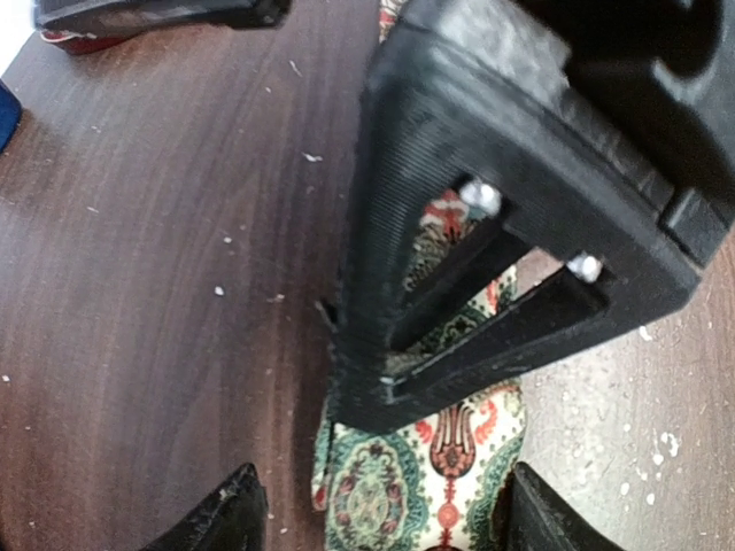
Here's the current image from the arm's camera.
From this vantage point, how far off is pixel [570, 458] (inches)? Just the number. 4.3
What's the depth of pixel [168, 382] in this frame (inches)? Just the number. 5.2
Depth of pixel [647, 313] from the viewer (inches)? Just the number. 2.2
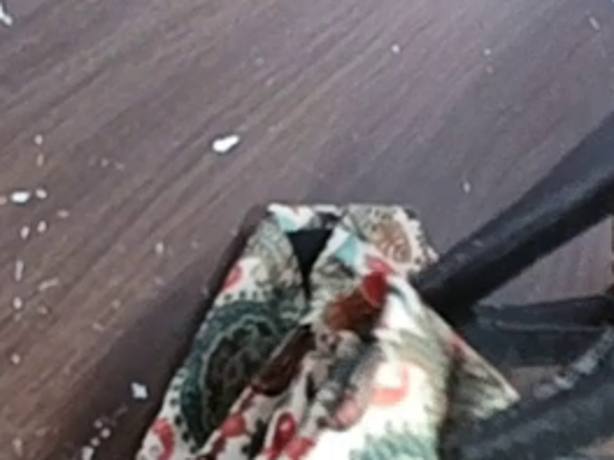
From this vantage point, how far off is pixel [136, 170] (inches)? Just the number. 7.3
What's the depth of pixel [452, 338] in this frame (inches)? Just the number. 5.3
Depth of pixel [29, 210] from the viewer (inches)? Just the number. 6.4
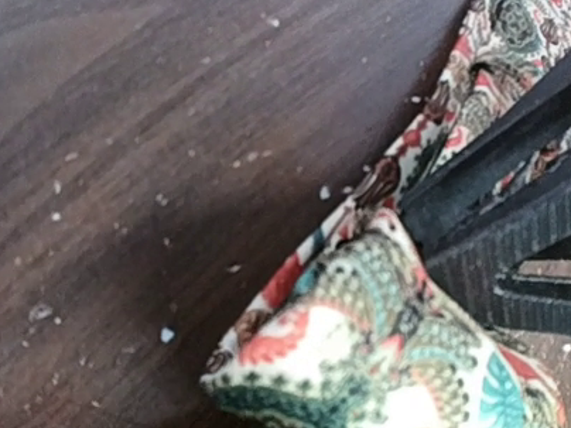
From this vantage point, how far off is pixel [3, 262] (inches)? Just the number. 3.5
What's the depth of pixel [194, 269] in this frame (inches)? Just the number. 4.2
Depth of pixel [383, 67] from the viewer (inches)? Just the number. 5.8
